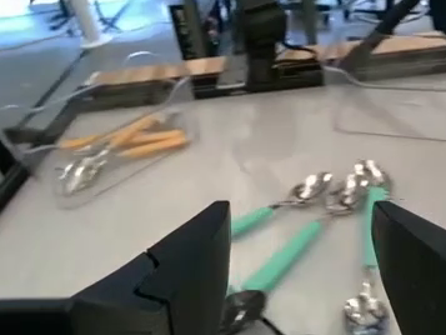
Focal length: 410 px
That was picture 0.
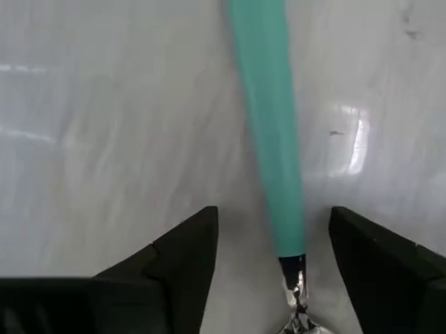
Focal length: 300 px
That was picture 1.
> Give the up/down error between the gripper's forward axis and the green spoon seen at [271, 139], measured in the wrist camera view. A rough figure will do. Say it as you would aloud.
up by three centimetres
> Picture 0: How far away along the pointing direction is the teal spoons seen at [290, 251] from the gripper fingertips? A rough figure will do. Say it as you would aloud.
twenty-six centimetres
